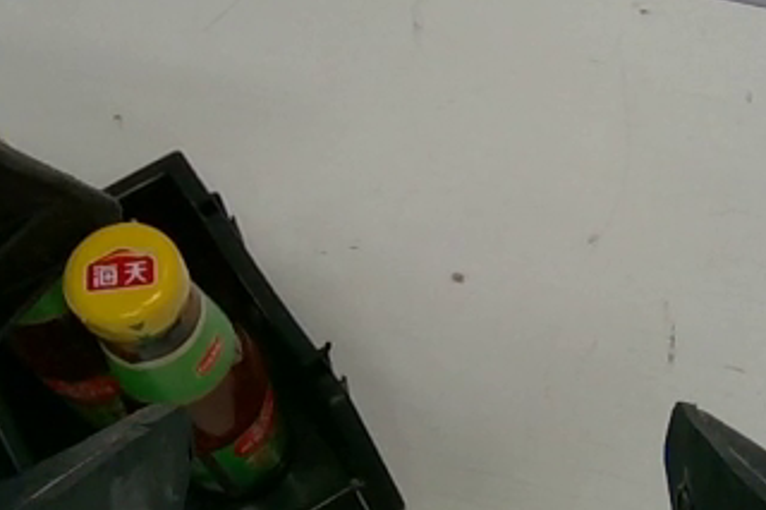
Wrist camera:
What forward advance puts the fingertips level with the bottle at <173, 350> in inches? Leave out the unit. 3.6
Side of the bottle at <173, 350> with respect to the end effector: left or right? left
